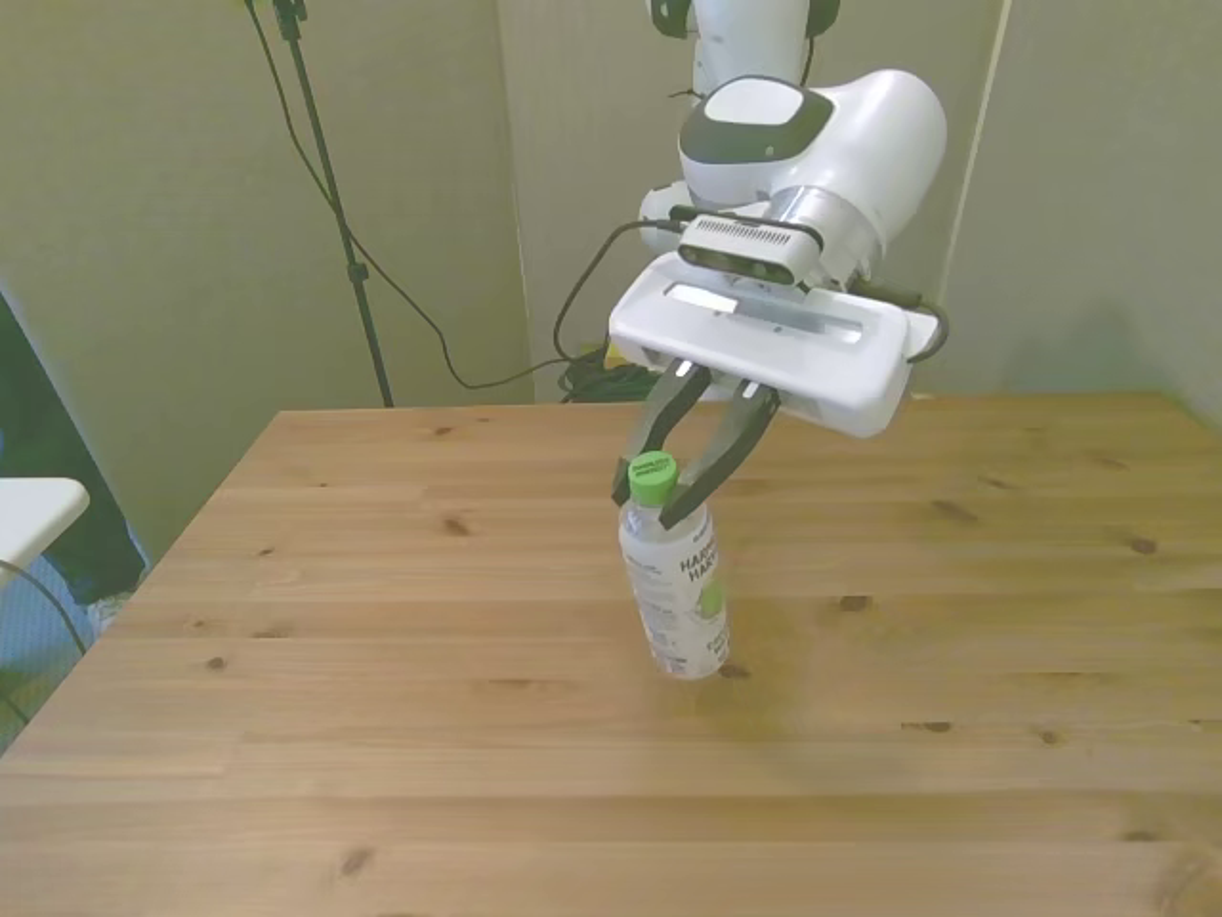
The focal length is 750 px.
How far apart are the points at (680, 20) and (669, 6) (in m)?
0.019
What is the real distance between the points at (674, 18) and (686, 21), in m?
0.013
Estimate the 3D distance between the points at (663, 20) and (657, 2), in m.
0.019
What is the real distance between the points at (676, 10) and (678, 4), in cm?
0.8
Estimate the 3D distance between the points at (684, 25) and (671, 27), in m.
0.015
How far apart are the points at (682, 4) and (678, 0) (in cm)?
0.7
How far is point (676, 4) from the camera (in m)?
0.785
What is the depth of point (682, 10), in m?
0.790
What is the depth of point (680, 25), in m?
0.811
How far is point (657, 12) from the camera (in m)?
0.805
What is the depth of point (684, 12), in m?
0.795
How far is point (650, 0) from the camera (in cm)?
80.4
